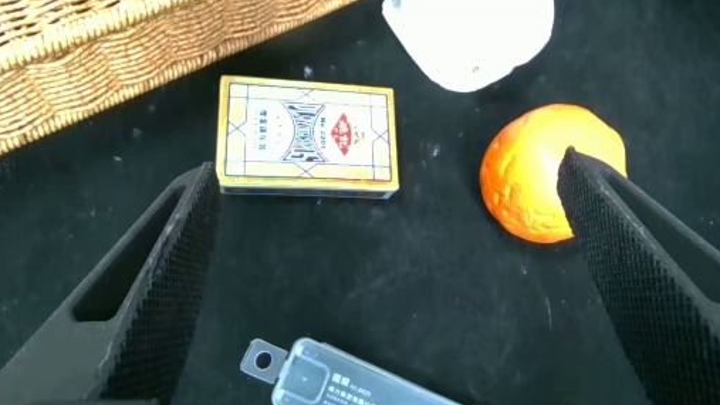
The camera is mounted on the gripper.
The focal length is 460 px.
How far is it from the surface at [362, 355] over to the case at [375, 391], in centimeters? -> 2.0 centimeters
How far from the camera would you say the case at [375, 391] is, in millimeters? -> 224 millimeters
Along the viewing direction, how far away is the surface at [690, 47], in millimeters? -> 346 millimeters
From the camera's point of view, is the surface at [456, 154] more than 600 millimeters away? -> nope
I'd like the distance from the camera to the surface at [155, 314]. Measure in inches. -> 3.2 inches
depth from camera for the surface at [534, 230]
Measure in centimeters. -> 23.8 centimeters
